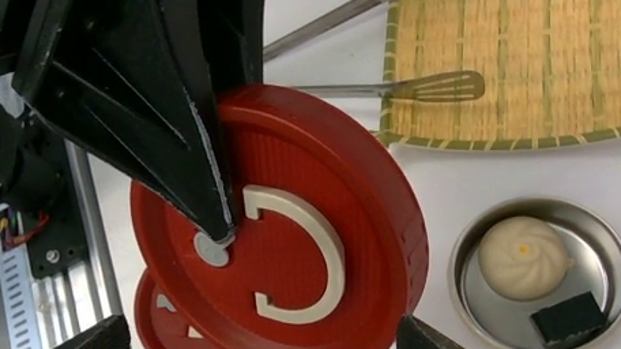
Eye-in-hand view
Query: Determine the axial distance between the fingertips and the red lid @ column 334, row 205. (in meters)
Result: 0.040
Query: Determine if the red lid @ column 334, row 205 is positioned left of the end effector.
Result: No.
